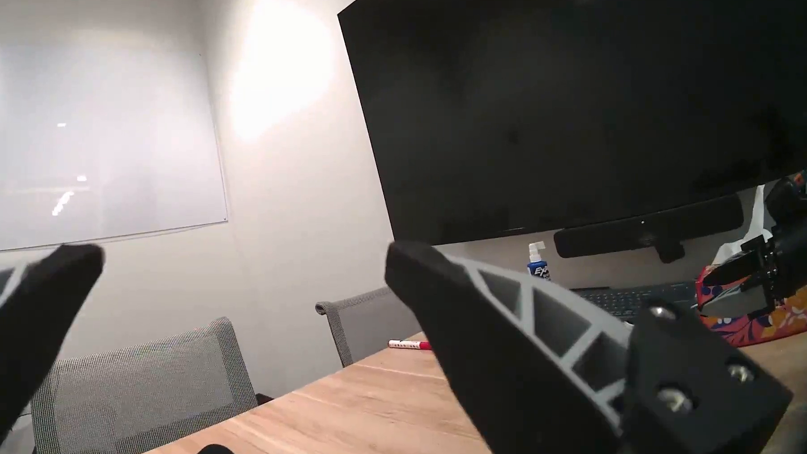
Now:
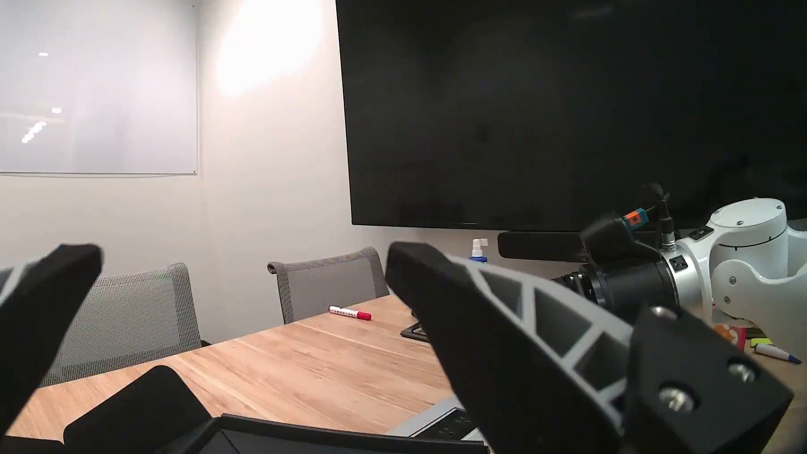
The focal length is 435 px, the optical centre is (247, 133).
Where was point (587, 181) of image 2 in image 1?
[635, 161]
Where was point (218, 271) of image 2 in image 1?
[264, 319]
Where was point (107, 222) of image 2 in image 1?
[145, 283]
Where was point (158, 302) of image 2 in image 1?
[205, 361]
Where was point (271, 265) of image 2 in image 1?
[319, 306]
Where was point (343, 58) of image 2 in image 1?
[358, 80]
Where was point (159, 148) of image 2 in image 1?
[187, 200]
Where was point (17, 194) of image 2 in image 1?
hidden
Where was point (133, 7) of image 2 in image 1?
[142, 65]
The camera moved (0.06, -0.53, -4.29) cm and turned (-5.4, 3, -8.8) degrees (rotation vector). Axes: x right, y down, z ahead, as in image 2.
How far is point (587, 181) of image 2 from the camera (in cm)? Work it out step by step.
In image 1: (635, 161)
Lens distortion: too large to triangulate
Estimated depth ~ 100.9 cm
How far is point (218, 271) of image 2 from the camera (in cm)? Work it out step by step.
In image 1: (264, 319)
Lens distortion: small
Without the rotation = (264, 319) rotated by (5.4, -3, 8.8) degrees = (216, 271)
Parallax in x = 216 - 218 = -2 px, too small to triangulate
Estimated depth ~ 271.8 cm
